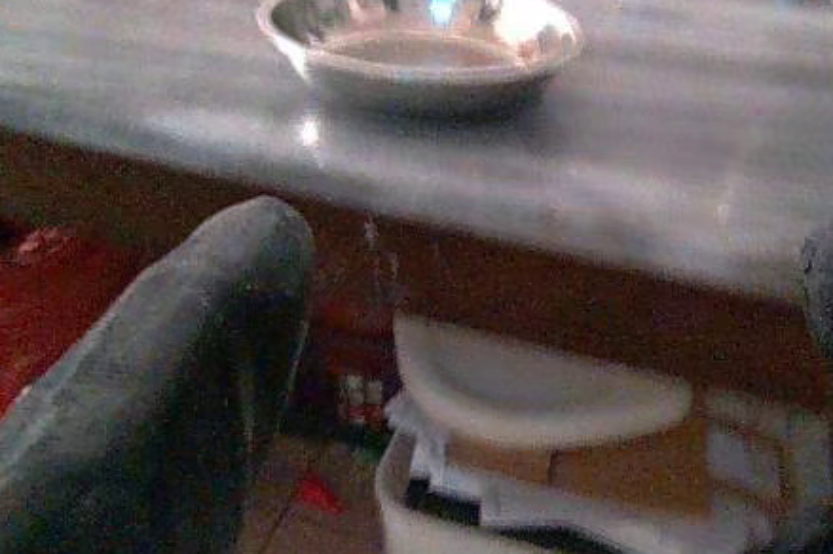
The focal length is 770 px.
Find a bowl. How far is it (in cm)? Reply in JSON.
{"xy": [420, 36], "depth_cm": 38.1}
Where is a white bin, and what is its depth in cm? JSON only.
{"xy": [537, 513], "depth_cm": 68.5}
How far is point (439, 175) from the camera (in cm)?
27.7
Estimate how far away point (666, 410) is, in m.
0.76
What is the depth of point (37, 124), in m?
0.30
